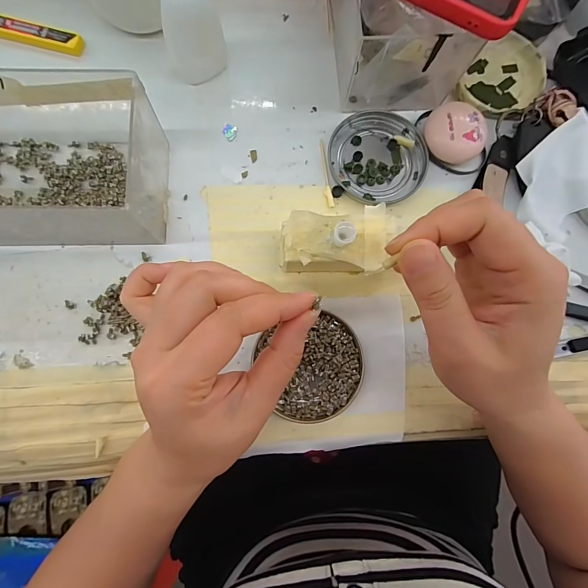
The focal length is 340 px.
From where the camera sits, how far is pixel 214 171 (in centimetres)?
27.0

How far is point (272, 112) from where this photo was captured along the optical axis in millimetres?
281

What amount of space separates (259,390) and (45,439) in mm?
171

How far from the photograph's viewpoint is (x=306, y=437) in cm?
24.3

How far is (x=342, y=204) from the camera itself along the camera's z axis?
0.27m

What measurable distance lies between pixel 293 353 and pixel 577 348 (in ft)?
0.75

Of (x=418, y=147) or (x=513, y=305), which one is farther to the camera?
(x=418, y=147)

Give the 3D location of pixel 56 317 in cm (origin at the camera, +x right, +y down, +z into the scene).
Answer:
(-17.4, 1.7, 24.7)

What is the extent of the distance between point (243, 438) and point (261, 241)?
0.15 meters

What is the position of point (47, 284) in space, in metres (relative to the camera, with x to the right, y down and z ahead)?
(-0.182, -0.007, 0.250)

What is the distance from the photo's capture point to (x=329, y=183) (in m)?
0.27

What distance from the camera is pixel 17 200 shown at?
253 millimetres

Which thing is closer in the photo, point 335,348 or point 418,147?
point 335,348

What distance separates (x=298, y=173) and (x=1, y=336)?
0.25 m

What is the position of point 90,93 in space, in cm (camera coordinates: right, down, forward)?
(-13.2, -13.1, 22.0)

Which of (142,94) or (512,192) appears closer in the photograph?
(142,94)

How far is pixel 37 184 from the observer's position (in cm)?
25.8

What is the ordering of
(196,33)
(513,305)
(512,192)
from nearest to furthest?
(513,305), (196,33), (512,192)

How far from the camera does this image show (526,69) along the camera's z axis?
0.30 metres

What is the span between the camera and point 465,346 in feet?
0.49

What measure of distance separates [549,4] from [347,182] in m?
0.25

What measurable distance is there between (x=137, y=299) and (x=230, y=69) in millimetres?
220

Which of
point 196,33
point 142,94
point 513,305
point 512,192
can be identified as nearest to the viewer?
point 513,305
